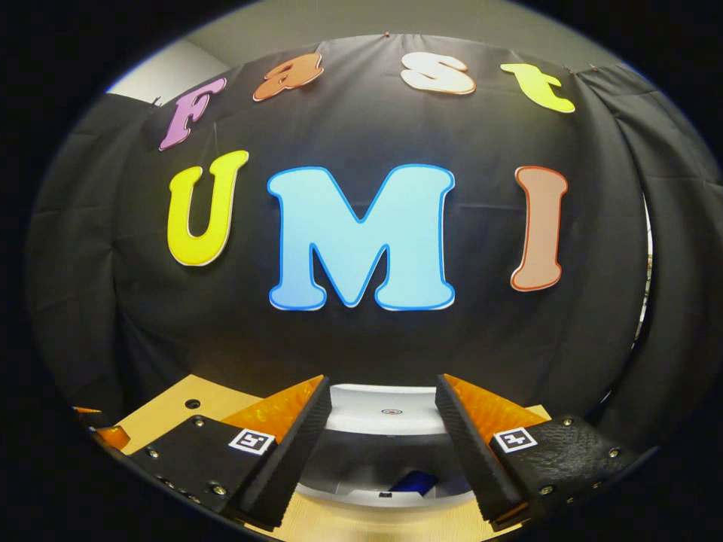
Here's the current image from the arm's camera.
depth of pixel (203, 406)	46.4 cm
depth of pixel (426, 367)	44.8 cm
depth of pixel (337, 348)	46.0 cm
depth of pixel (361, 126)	39.0 cm
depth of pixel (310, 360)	47.8 cm
